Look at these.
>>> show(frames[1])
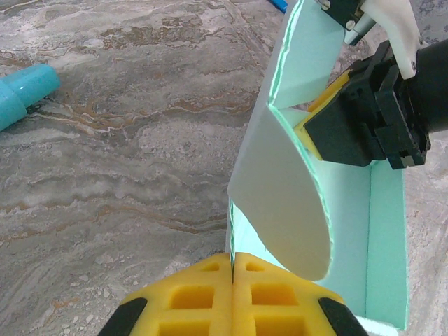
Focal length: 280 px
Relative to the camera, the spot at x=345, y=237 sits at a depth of 237 millimetres.
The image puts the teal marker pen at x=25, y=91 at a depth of 191 millimetres.
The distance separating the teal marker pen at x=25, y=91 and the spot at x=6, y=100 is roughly 15 millimetres.
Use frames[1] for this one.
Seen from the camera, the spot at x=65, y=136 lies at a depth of 210 millimetres.
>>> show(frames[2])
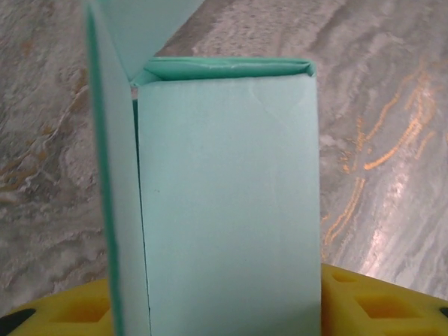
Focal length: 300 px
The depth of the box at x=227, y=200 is 65 millimetres.
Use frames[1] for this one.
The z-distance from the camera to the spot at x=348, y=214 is 246 millimetres.
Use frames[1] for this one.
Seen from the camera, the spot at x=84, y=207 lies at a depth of 192 millimetres.
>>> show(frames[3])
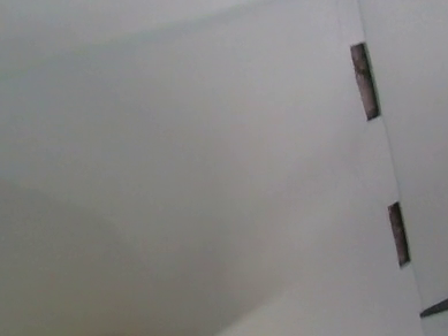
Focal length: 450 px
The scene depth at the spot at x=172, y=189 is 97 millimetres.
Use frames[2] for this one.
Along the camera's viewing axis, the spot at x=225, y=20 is 164 millimetres out.
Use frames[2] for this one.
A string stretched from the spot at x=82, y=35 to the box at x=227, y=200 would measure 155 millimetres.
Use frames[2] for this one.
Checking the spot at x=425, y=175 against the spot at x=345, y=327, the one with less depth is the spot at x=345, y=327.
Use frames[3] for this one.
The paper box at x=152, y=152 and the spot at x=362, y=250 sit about 68 millimetres from each other.
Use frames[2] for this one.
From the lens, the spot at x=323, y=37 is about 162 millimetres away.
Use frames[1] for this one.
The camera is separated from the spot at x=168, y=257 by 196 millimetres.
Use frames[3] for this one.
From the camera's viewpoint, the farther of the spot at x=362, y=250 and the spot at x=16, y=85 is the spot at x=362, y=250.
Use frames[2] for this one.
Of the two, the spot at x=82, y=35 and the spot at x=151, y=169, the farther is the spot at x=82, y=35.
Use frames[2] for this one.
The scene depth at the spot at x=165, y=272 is 64 millimetres.
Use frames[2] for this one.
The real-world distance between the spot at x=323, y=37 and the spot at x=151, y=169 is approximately 141 millimetres.
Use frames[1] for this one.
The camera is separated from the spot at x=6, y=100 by 180 millimetres.
